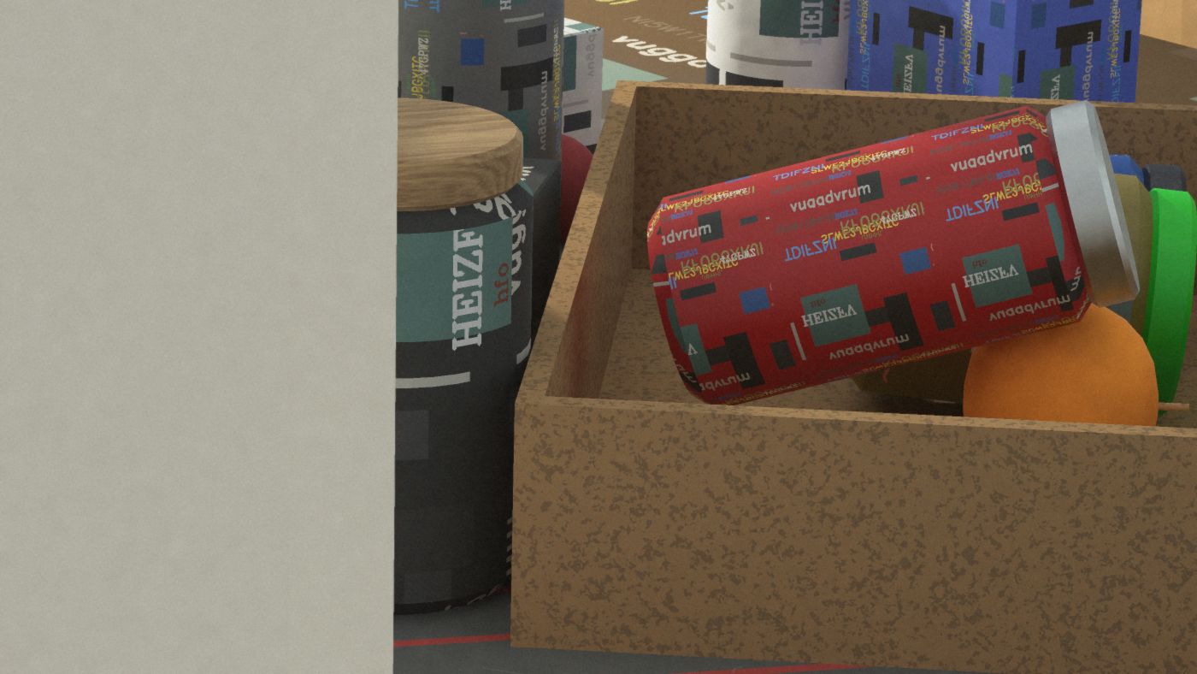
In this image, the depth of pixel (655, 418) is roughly 1093 mm.
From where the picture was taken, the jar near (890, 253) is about 1167 mm away.
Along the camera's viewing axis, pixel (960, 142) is 1176 mm out.
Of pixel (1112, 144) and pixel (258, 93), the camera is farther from pixel (1112, 144).
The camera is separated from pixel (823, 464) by 1094 mm.
